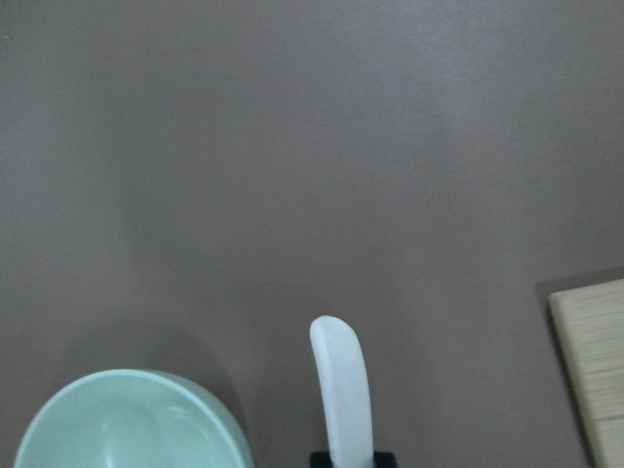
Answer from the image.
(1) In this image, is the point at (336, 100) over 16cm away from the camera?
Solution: yes
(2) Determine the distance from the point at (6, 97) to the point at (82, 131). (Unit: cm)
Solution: about 7.3cm
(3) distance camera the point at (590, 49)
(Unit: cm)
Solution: about 25.7cm
